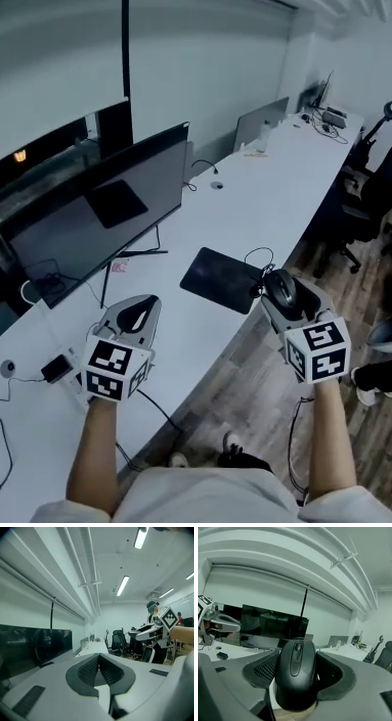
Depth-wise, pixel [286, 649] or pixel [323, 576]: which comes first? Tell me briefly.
Should be pixel [286, 649].

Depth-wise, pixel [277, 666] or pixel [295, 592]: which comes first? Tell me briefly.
Should be pixel [277, 666].

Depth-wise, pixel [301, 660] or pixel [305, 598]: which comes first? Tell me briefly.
Should be pixel [301, 660].

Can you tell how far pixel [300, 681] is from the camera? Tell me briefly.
6.7 centimeters.

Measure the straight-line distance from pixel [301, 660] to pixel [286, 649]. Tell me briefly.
About 2.9 centimeters, straight-line.

